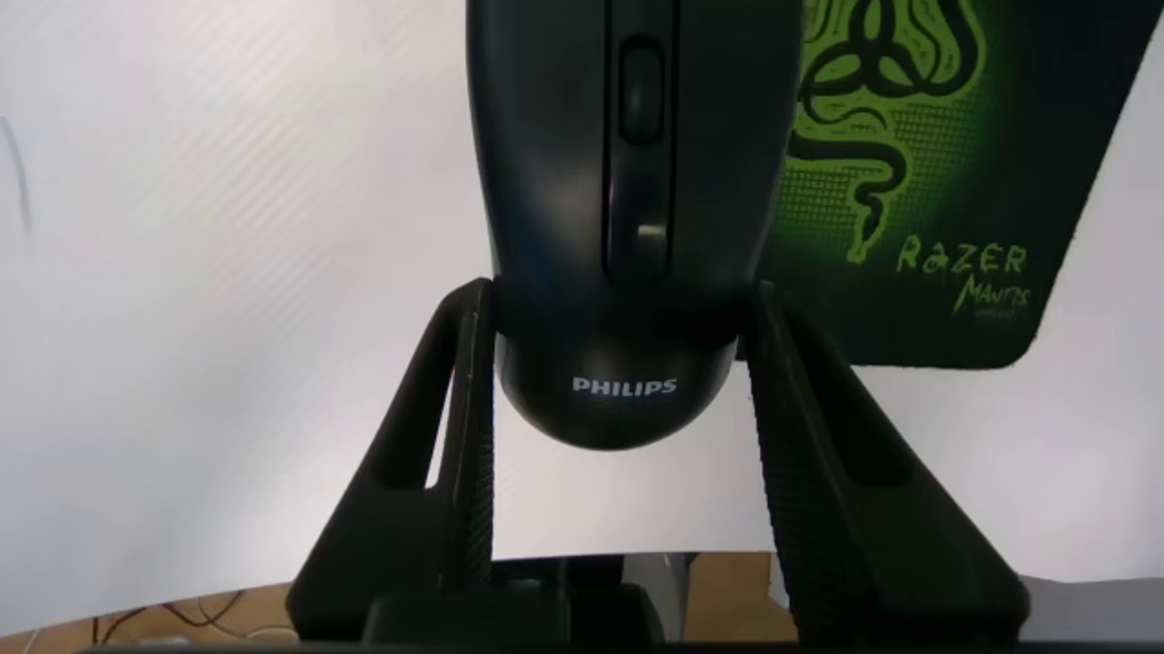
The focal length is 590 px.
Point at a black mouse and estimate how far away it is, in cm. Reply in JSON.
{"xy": [632, 91], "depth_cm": 9.5}
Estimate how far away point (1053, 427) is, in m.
0.34
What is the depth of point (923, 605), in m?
0.07
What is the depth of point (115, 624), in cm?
29.8
